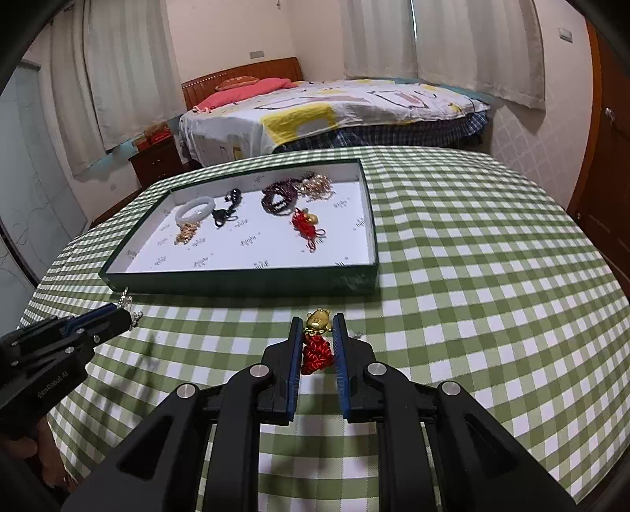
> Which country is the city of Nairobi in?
Nairobi is in Kenya.
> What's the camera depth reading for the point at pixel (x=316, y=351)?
The point at pixel (x=316, y=351) sits about 10.6 centimetres away.
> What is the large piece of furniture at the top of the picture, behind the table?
It is a bed with a wooden headboard.
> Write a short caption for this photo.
A gripper holds a small trinket over a checked tablecloth in a bedroom.
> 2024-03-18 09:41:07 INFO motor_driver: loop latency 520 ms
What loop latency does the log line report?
520 ms
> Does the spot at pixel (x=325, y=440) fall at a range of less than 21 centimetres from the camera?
yes
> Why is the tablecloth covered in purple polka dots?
It isn't; the tablecloth has a green and white checked pattern.
